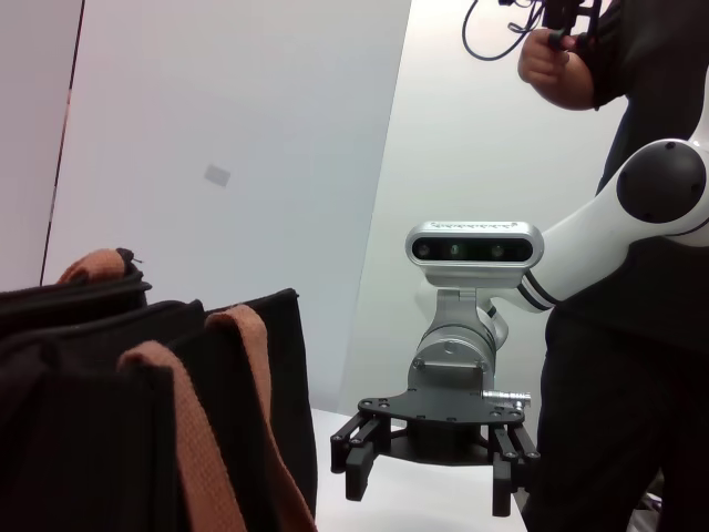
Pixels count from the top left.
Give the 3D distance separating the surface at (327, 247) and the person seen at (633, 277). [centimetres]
39.8

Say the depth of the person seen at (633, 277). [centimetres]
88.1

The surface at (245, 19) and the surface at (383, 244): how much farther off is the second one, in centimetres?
100.4

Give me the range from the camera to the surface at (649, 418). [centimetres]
89.4

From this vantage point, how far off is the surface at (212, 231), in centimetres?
86.1

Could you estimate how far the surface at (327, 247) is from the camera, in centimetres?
85.5

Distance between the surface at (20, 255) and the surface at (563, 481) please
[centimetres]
78.1

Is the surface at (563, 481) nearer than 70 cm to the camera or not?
No.

